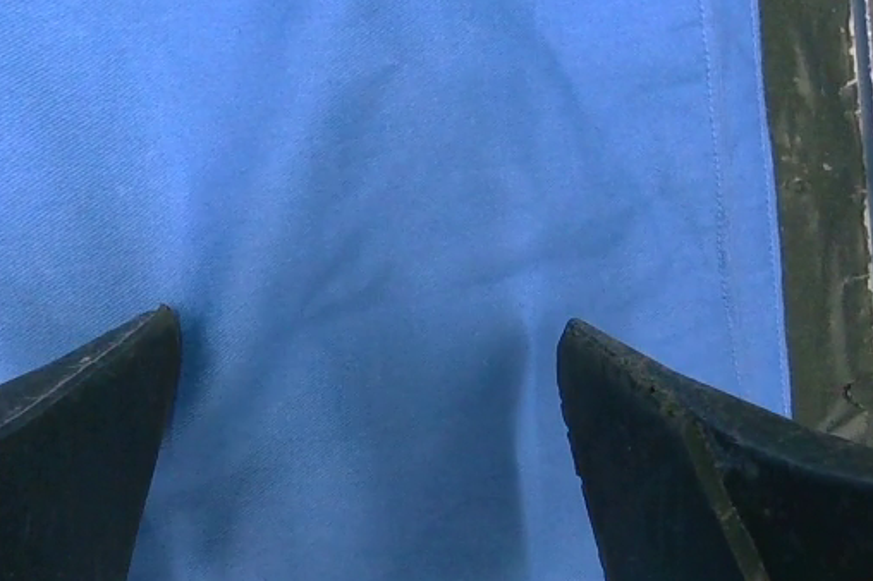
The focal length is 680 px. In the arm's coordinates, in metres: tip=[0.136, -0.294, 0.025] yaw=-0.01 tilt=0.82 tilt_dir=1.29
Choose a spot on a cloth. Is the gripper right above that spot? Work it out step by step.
Cloth: pixel (392, 105)
Where the gripper would land: (359, 331)
Offset right in the picture ≈ 0.007 m
Offset up in the picture ≈ 0.051 m
Picture right, in the arm's axes = (cos(yaw), sin(yaw)) = (cos(-0.01), sin(-0.01)) = (1.000, -0.010)
Picture up, in the arm's axes = (-sin(yaw), cos(yaw)) = (0.010, 1.000)
Move = offset right × picture right + offset up × picture up = 0.007 × (1.000, -0.010) + 0.051 × (0.010, 1.000) = (0.008, 0.051) m
New position = tip + move = (0.136, -0.294) + (0.008, 0.051) = (0.144, -0.243) m
Length of the move = √(0.008² + 0.051²) = 0.052 m
Lined up (within 0.02 m)? 0.052 ≥ 0.02, so no
